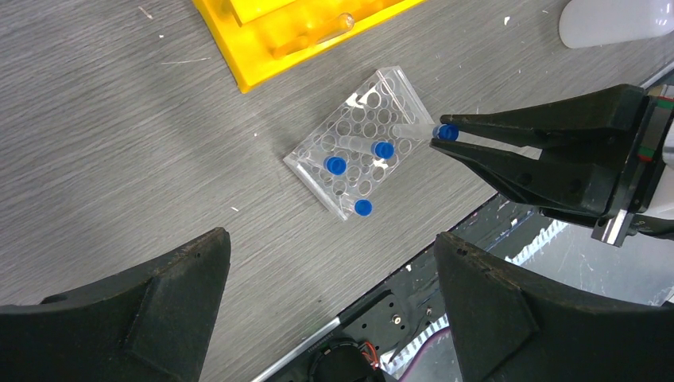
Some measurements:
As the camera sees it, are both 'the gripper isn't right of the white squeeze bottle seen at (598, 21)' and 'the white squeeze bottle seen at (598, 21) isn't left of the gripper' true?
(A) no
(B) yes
B
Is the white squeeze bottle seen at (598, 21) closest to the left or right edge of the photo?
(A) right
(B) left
A
